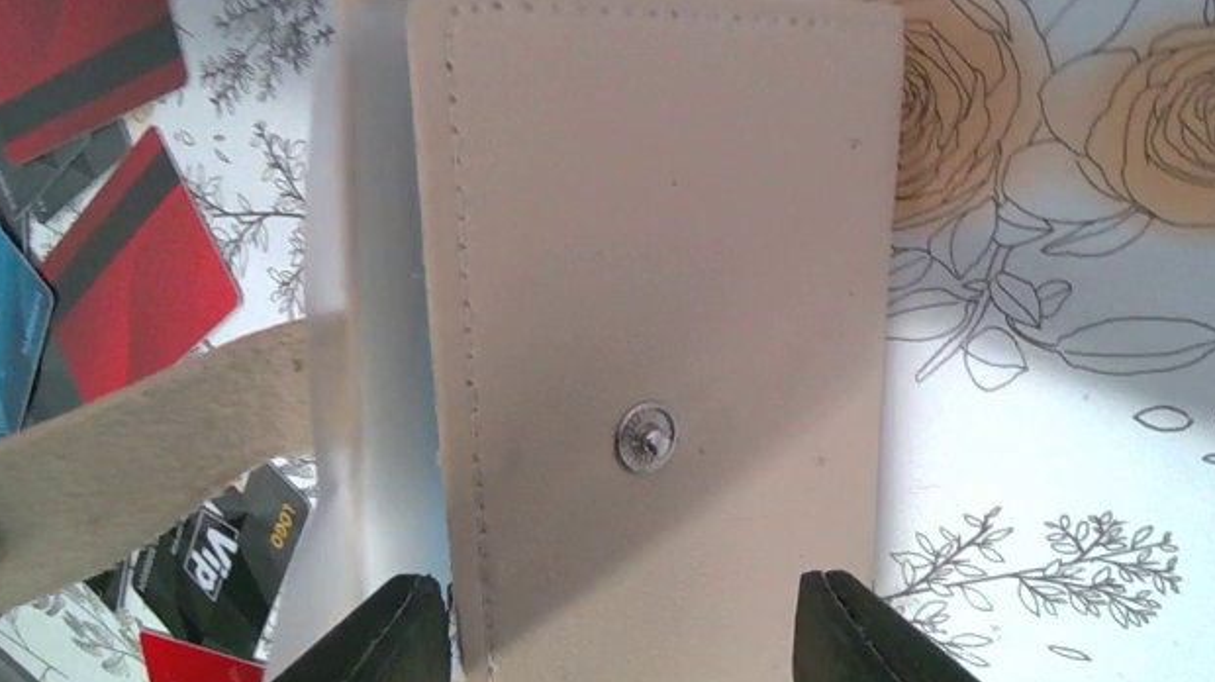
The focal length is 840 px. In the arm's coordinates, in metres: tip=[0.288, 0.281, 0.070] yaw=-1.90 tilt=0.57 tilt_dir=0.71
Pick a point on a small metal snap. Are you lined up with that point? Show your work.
Small metal snap: pixel (649, 420)
Going straight down, the gripper lands at: (696, 559)
Error right in the picture ≈ -0.003 m
Error up in the picture ≈ 0.019 m
Picture right, in the arm's axes = (cos(yaw), sin(yaw)) = (cos(-1.90), sin(-1.90)) = (-0.323, -0.946)
Picture up, in the arm's axes = (-sin(yaw), cos(yaw)) = (0.946, -0.323)
Move = error right × picture right + error up × picture up = -0.003 × (-0.323, -0.946) + 0.019 × (0.946, -0.323) = (0.019, -0.003) m
Target = tip + move = (0.288, 0.281) + (0.019, -0.003) = (0.307, 0.278) m
Length of the move = √(0.019² + (-0.003)²) = 0.019 m
Lined up (within 0.02 m)? 0.019 < 0.02, so yes
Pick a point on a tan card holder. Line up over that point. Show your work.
Tan card holder: pixel (590, 365)
Going straight down, the gripper lands at: (696, 559)
Error right in the picture ≈ -0.006 m
Error up in the picture ≈ 0.027 m
Picture right, in the arm's axes = (cos(yaw), sin(yaw)) = (cos(-1.90), sin(-1.90)) = (-0.323, -0.946)
Picture up, in the arm's axes = (-sin(yaw), cos(yaw)) = (0.946, -0.323)
Move = error right × picture right + error up × picture up = -0.006 × (-0.323, -0.946) + 0.027 × (0.946, -0.323) = (0.027, -0.003) m
Target = tip + move = (0.288, 0.281) + (0.027, -0.003) = (0.315, 0.278) m
Length of the move = √(0.027² + (-0.003)²) = 0.027 m
Lined up to begin with (within 0.02 m)? 0.027 ≥ 0.02, so no
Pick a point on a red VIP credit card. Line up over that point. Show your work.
Red VIP credit card: pixel (71, 28)
Going straight down, the gripper lands at: (696, 559)
Error right in the picture ≈ -0.200 m
Error up in the picture ≈ 0.091 m
Picture right, in the arm's axes = (cos(yaw), sin(yaw)) = (cos(-1.90), sin(-1.90)) = (-0.323, -0.946)
Picture up, in the arm's axes = (-sin(yaw), cos(yaw)) = (0.946, -0.323)
Move = error right × picture right + error up × picture up = -0.200 × (-0.323, -0.946) + 0.091 × (0.946, -0.323) = (0.151, 0.160) m
Target = tip + move = (0.288, 0.281) + (0.151, 0.160) = (0.439, 0.441) m
Length of the move = √(0.151² + 0.160²) = 0.220 m
Lined up to begin with (within 0.02 m)? 0.220 ≥ 0.02, so no
